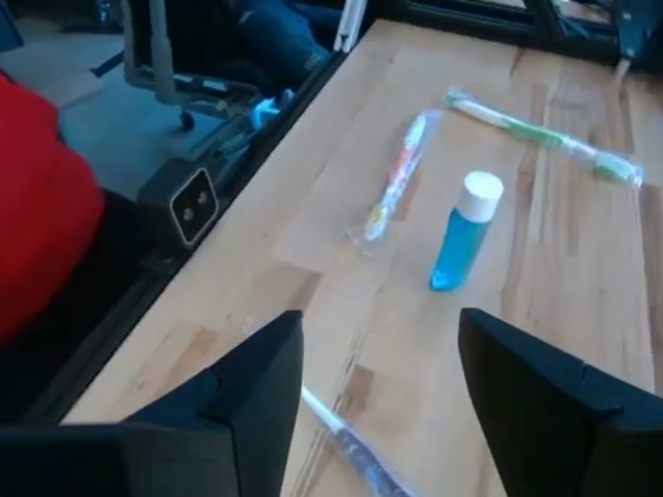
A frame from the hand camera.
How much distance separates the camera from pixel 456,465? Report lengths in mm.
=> 235 mm
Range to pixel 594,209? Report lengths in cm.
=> 36.4 cm
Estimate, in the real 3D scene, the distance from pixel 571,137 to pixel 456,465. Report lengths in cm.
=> 34.2 cm
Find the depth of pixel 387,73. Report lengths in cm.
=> 49.7 cm
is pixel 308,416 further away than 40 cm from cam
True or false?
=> False
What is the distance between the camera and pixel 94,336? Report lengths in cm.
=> 28.2 cm
